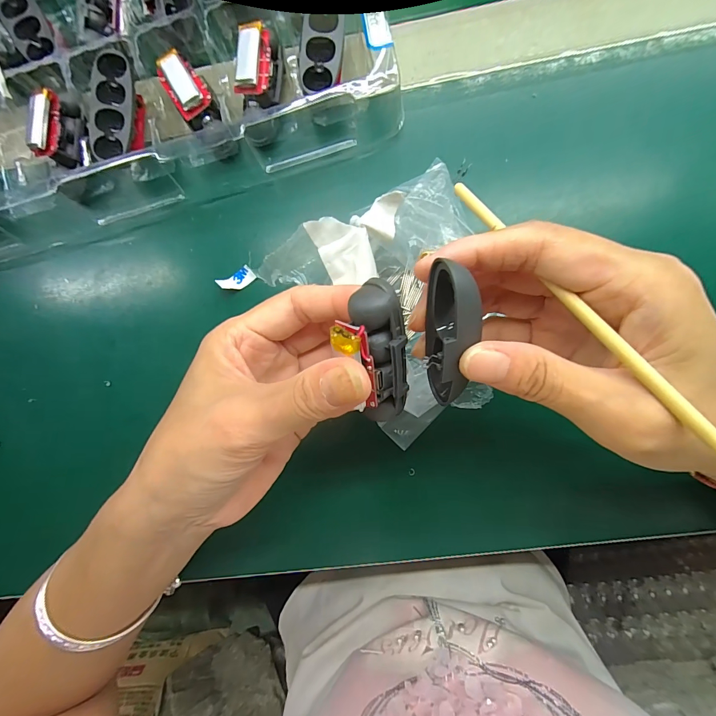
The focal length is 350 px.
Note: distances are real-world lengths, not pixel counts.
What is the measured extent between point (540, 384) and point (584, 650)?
1.069ft

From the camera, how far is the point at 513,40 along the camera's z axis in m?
0.216

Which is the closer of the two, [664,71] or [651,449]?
[651,449]

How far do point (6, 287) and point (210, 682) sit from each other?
0.669m

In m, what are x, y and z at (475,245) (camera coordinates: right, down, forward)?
(0.042, -0.041, 0.129)

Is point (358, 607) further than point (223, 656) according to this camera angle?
No

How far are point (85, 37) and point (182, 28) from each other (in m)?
0.055

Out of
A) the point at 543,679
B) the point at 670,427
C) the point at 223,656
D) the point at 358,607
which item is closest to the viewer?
the point at 670,427

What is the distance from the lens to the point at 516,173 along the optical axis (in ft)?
0.724

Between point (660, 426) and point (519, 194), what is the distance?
166 mm

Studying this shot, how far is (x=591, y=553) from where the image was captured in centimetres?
79.0

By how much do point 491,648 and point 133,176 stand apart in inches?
15.42

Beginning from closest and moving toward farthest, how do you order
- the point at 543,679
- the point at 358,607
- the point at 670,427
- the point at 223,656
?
the point at 670,427 < the point at 543,679 < the point at 358,607 < the point at 223,656

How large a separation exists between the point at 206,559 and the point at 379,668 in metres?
0.139

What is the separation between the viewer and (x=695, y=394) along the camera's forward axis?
0.114 metres

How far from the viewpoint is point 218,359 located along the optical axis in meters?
0.152

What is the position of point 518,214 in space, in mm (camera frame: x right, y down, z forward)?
(99, -90, 220)

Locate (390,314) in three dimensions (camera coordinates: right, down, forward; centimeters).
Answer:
(1.1, -1.6, 12.9)

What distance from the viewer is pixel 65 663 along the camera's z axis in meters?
0.207

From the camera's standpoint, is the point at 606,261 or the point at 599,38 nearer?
the point at 606,261

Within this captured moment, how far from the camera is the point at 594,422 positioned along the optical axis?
119 millimetres

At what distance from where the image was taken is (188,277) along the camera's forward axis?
24.2 cm

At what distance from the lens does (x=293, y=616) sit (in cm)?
36.0
